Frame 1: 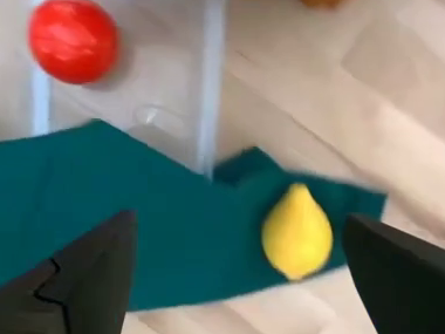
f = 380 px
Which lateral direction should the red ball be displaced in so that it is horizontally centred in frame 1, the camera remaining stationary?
right
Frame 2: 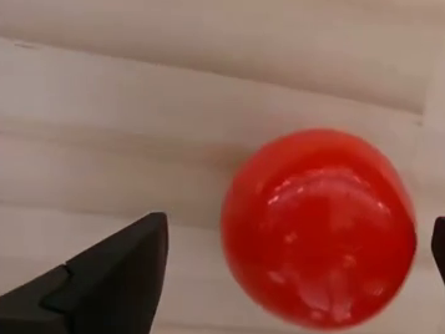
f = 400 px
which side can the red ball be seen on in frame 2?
right
